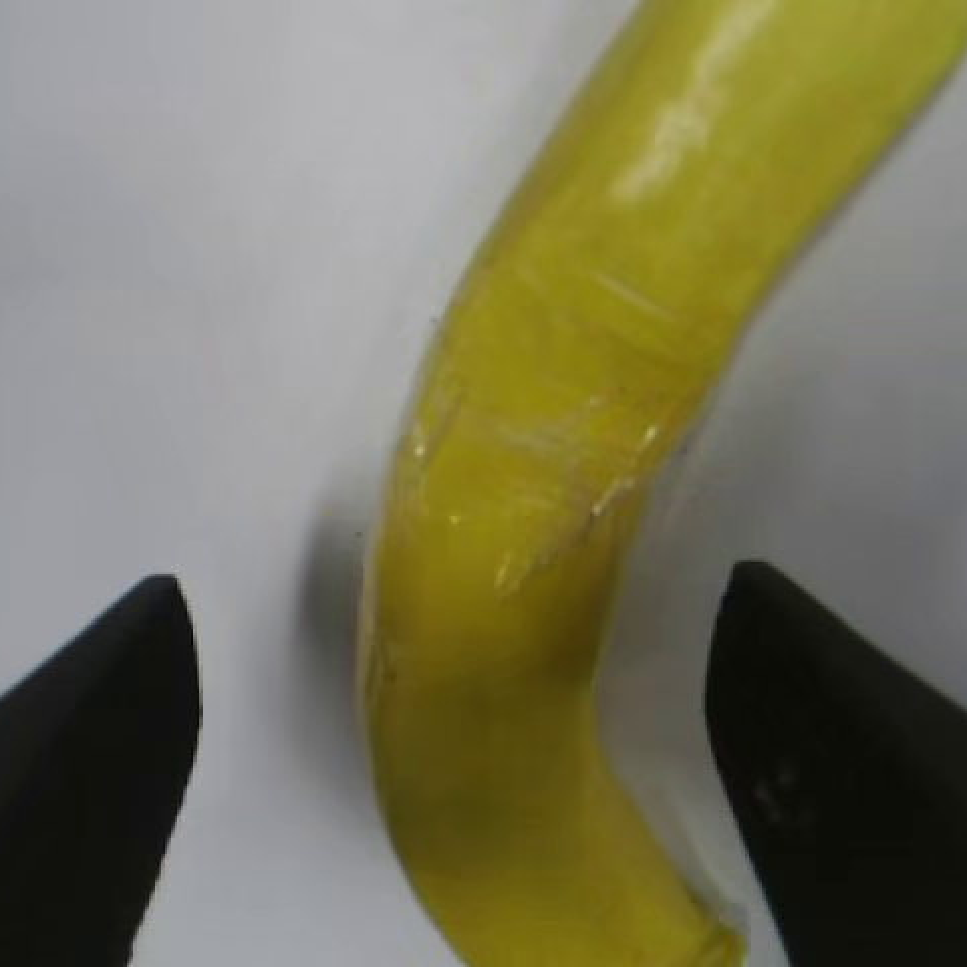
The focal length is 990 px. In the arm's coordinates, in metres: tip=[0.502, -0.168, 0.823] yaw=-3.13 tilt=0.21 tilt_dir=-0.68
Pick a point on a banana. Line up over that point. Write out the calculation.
Banana: pixel (542, 524)
Going straight down, the gripper lands at: (476, 585)
Gap right in the image ~ 0.009 m
Gap up in the image ~ 0.009 m
Image right, in the arm's axes = (cos(yaw), sin(yaw)) = (cos(-3.13), sin(-3.13)) = (-1.000, -0.012)
Image up, in the arm's axes = (-sin(yaw), cos(yaw)) = (0.012, -1.000)
Move = gap right * image right + gap up * image up = 0.009 * (-1.000, -0.012) + 0.009 * (0.012, -1.000) = (-0.009, -0.009) m
New position = tip + move = (0.502, -0.168) + (-0.009, -0.009) = (0.493, -0.177) m
Distance to move = sqrt((-0.009)**2 + (-0.009)**2) = 0.013 m
Lined up to begin with (within 0.02 m)? 0.013 < 0.02, so yes
